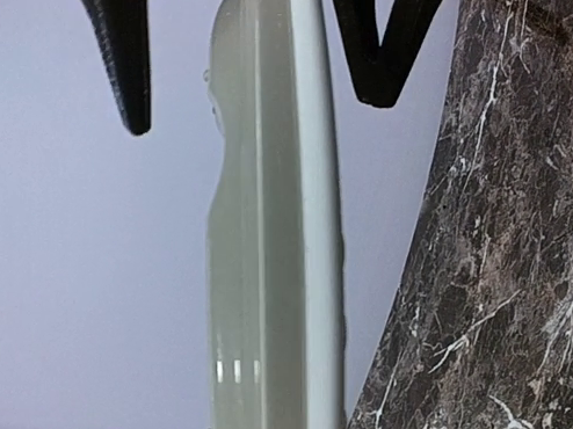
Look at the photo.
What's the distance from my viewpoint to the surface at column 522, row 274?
34.2 cm
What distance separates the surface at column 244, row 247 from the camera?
6.2 cm
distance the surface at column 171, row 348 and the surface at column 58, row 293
21.6 cm
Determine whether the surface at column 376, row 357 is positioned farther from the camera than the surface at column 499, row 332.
Yes
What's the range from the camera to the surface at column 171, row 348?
61.4 cm
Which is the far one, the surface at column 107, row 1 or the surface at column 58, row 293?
The surface at column 58, row 293
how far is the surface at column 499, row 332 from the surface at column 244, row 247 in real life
38.0 cm
